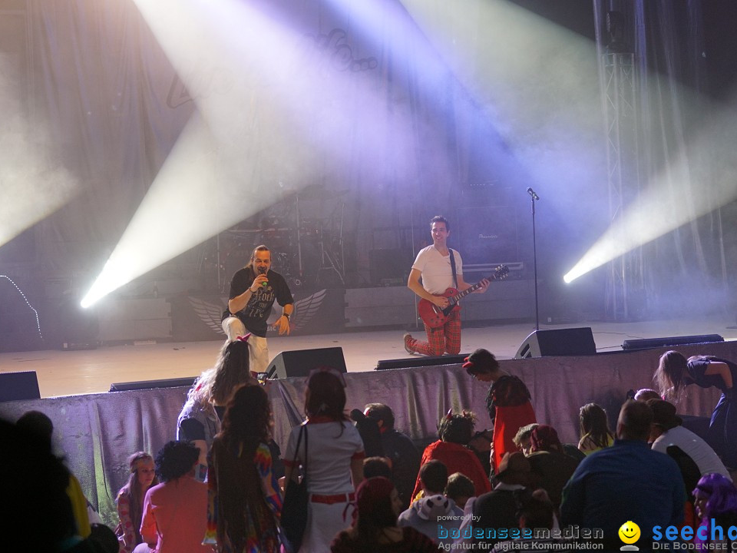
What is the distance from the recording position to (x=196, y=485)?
3.56 meters

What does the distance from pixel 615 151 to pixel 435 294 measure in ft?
21.1

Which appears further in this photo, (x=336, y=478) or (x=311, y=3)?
(x=311, y=3)

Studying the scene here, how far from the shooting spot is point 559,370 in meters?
6.35

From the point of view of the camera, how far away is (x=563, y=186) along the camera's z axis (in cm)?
1420

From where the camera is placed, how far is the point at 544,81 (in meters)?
14.0

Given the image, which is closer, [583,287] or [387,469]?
[387,469]

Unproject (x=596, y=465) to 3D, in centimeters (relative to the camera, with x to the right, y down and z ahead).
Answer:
(84, 70, 293)

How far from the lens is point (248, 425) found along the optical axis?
10.4 ft

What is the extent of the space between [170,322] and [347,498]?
30.8 ft

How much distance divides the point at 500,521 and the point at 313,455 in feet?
2.58

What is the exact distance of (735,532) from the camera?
318cm

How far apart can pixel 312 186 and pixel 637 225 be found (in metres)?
5.52

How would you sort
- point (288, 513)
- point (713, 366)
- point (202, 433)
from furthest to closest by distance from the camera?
point (713, 366) > point (202, 433) > point (288, 513)

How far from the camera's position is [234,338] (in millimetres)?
6085

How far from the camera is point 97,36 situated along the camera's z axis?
13.1 meters

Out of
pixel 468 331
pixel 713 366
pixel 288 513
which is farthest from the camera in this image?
pixel 468 331

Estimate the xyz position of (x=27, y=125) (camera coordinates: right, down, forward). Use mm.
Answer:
(-5436, -2404, 12846)

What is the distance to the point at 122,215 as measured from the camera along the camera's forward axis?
13401 millimetres

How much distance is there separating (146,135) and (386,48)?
14.3ft

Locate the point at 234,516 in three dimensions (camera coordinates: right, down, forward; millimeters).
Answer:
(-522, 935, 3129)

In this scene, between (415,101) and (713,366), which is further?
(415,101)

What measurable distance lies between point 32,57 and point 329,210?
539 centimetres
